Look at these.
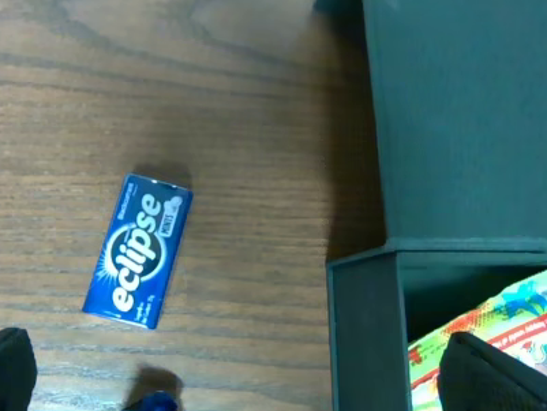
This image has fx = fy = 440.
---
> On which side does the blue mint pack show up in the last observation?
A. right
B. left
B
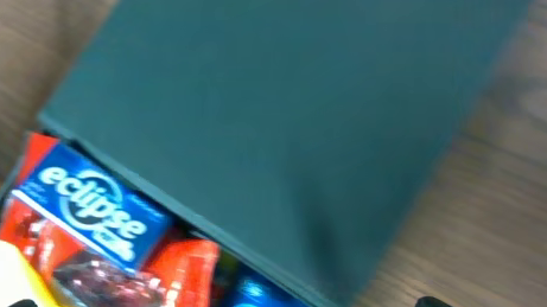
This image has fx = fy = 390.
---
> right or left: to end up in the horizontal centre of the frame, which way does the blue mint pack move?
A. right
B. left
A
